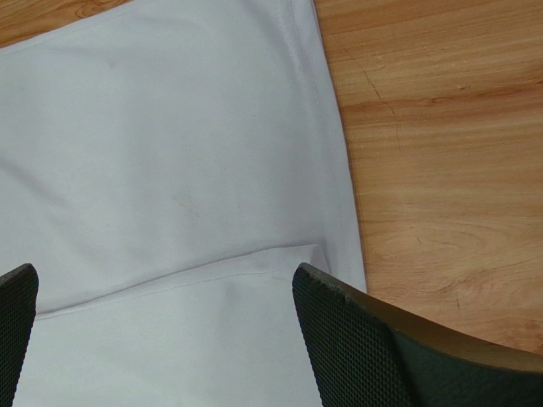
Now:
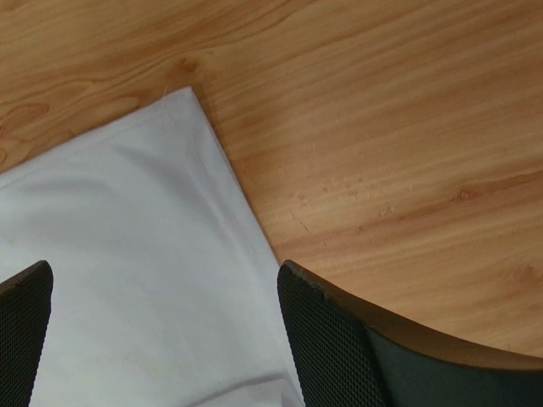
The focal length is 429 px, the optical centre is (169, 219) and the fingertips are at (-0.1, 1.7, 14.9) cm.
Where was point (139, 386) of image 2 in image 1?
[179, 229]
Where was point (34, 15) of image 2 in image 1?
out of view
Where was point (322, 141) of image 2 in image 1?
[413, 6]
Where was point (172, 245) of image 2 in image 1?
[246, 89]
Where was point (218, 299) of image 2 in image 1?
[275, 150]
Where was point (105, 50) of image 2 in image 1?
out of view
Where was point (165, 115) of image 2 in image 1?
out of view
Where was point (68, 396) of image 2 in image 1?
[114, 228]
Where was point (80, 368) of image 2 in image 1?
[132, 201]
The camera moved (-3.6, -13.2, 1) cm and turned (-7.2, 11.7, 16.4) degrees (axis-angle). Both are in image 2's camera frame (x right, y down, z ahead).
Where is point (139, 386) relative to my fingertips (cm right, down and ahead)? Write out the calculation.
Same point in image 1: (179, 229)
Lens distortion: small
With the camera's turn undone = (179, 229) rotated by (7.2, -11.7, -16.4) degrees = (86, 185)
Shift in y = 185 - 386 = -201 px
Pixels from centre = 185 - 219 = -34 px
Depth = (focal length * move down - pixels from centre * move ahead) / shift = (429 * (-13.2) - (-34) * 1) / (-201) = (-5662.8 - (-34)) / (-201) = -5628.8 / (-201) = 28.0 cm
Right of the camera = (x - centre x) * depth / focal length = (139 - 169) * 28.0 / 429 = -2.0 cm
Down from the camera = (y - centre y) * depth / focal length = (386 - 219) * 28.0 / 429 = 10.9 cm
Offset = (right, down, depth) - fingertips = (-2.0, 10.9, 28.0) - (-0.1, 1.7, 14.9) = (-1.9, 9.2, 13.1) cm
Would closing now pinch that exact spot? no
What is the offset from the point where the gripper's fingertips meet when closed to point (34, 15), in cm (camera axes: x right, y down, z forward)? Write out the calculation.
Same point in image 1: out of view, so can't triangulate
Depth by eye ~ 22.4 cm
Right of the camera = (x - centre x) * depth / focal length = (34 - 169) * 22.4 / 429 = -7.0 cm
Down from the camera = (y - centre y) * depth / focal length = (15 - 219) * 22.4 / 429 = -10.7 cm
Offset = (right, down, depth) - fingertips = (-7.0, -10.7, 22.4) - (-0.1, 1.7, 14.9) = (-6.9, -12.4, 7.5) cm
Would closing now pinch that exact spot? no
